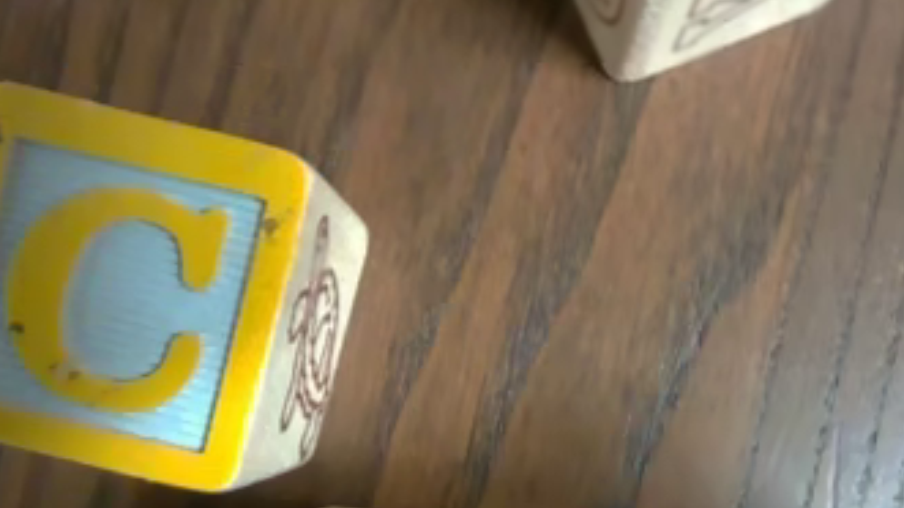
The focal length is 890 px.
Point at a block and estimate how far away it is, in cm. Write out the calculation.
Pixel: (126, 334)
Opposite edges: (94, 463), (180, 125)
Span in pixels = sqrt((180 - 94)^2 + (463 - 125)^2) = 349 px
Real span: about 3.0 cm
Depth = focal length * real span / span in pixels = 890 * 3.0 / 349 = 7.7 cm
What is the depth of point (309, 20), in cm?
10.7
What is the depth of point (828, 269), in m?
0.109
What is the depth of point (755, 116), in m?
0.109
